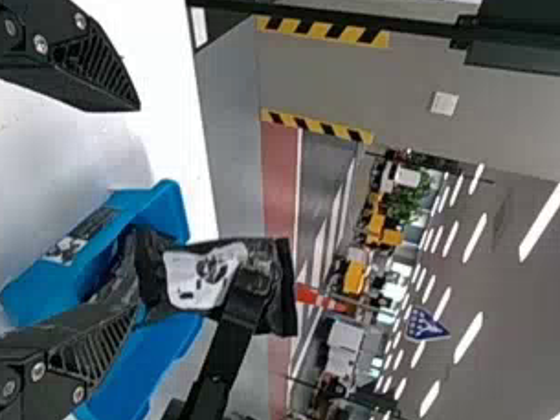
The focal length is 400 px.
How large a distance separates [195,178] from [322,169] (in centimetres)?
433.3

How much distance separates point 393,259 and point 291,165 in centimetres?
698.4

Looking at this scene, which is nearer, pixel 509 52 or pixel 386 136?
pixel 509 52

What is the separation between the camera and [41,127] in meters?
0.377

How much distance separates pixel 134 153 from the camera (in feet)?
1.691

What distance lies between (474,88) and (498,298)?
3924 mm

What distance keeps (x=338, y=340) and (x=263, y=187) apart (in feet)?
17.084

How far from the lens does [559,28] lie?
1.258 meters

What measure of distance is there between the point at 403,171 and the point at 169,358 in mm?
9734

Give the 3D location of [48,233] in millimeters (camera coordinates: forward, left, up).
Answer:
(418, 246, -25)

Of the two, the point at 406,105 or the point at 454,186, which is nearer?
the point at 406,105

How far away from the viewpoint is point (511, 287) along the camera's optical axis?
4.883 meters

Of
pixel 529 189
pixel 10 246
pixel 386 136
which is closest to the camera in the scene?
pixel 10 246

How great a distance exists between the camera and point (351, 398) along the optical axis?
7.278 meters

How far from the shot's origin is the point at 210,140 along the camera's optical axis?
2.246 meters

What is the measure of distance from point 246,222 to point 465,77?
179.6 cm

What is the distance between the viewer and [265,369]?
203.55 inches

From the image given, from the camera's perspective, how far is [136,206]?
17.24 inches

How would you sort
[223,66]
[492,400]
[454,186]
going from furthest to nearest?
[454,186], [492,400], [223,66]

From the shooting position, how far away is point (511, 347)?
4.368 meters

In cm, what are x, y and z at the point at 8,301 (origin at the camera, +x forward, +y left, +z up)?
(37.0, 25.7, -8.7)

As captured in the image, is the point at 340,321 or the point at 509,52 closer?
the point at 509,52

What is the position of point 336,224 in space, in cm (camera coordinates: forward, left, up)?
(711.1, -101.3, -26.2)
